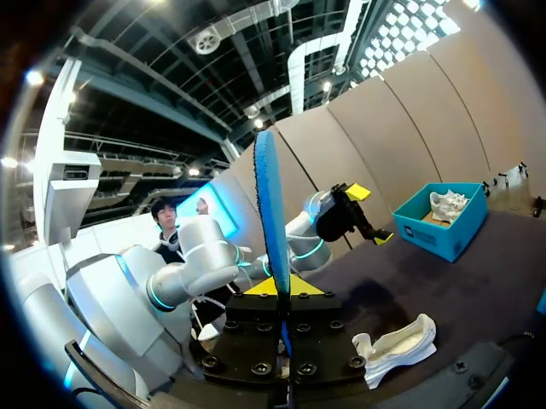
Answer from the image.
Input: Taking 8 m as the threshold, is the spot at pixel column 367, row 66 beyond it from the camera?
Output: No.
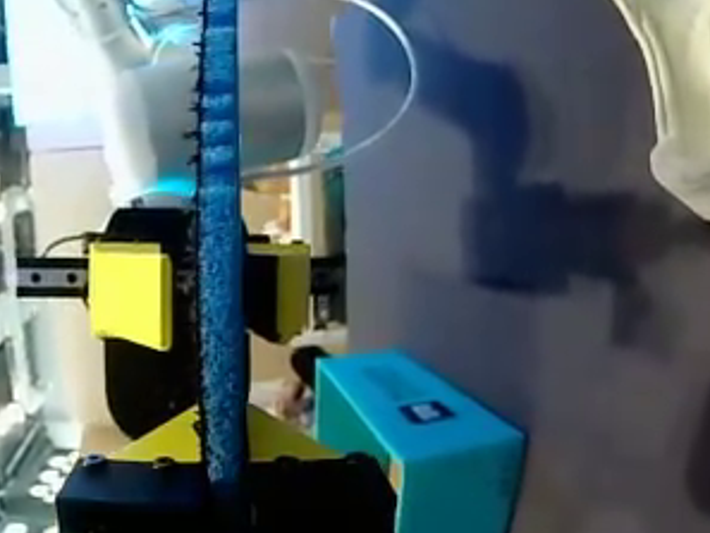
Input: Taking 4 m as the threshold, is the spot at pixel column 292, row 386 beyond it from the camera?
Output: No.
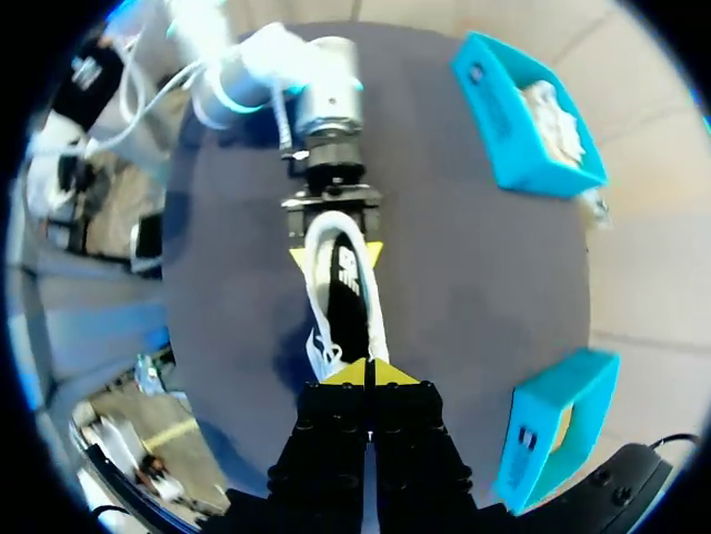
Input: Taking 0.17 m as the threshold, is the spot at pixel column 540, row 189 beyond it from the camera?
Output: Yes.
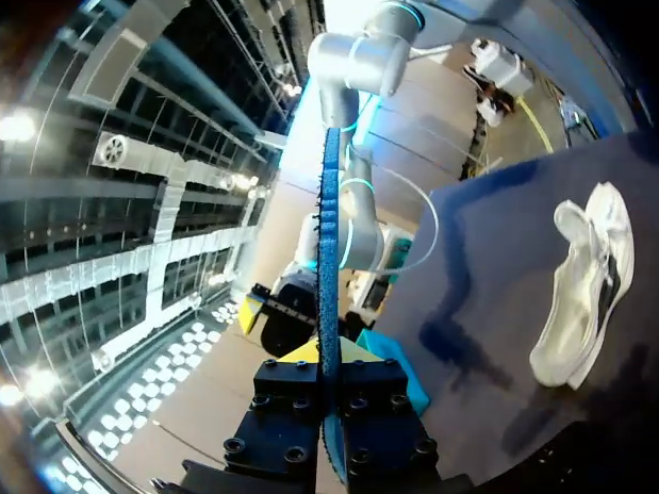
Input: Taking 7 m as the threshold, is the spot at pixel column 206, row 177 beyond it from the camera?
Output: No.
